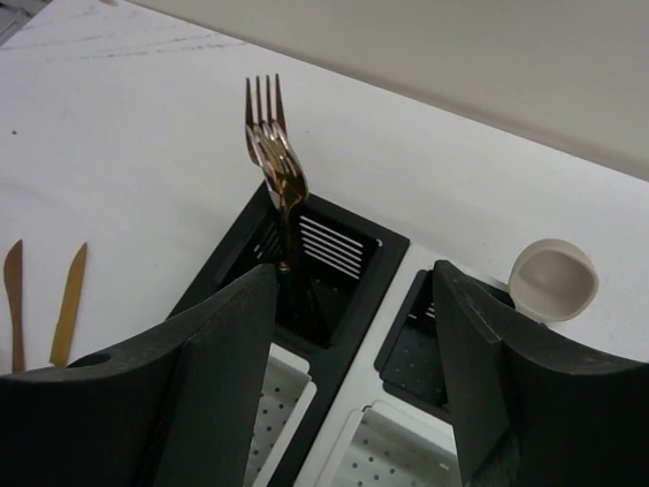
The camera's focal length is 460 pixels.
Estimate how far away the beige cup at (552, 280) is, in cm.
24.4
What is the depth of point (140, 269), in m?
0.403
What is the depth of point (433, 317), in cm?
36.0
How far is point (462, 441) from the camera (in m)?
0.107
